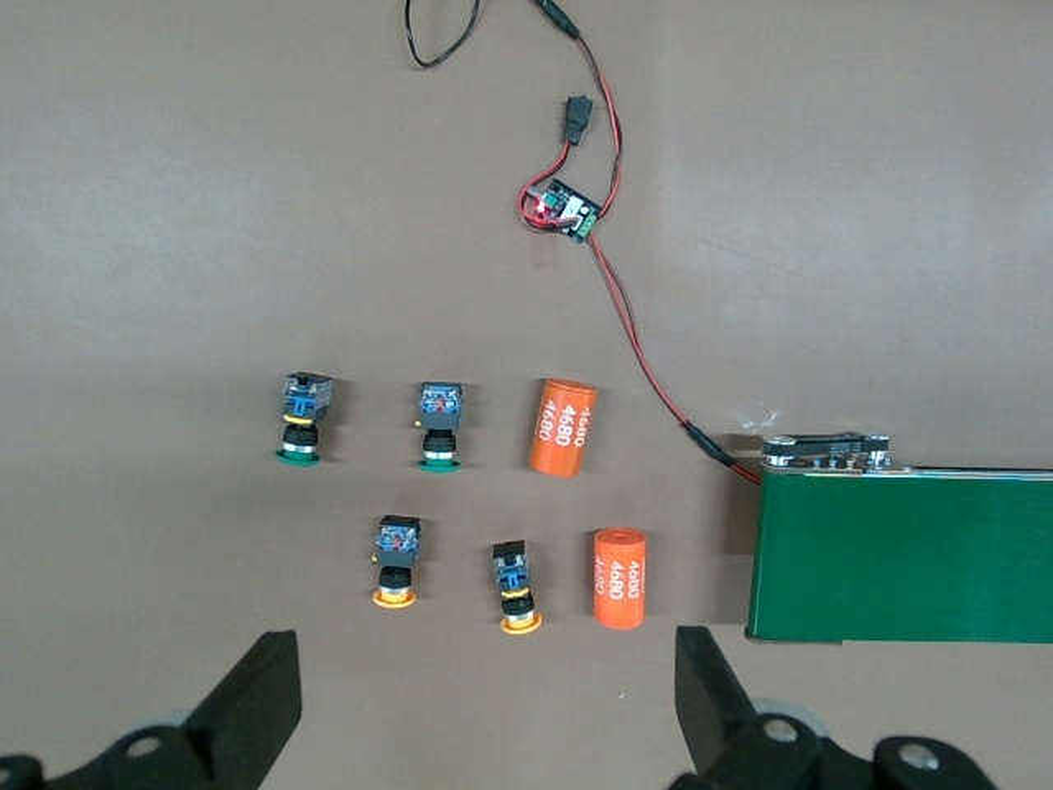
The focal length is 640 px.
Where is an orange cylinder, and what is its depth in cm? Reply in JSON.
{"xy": [565, 412], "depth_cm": 54.2}
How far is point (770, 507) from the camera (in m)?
0.54
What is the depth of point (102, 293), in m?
0.56
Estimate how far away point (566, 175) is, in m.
0.55
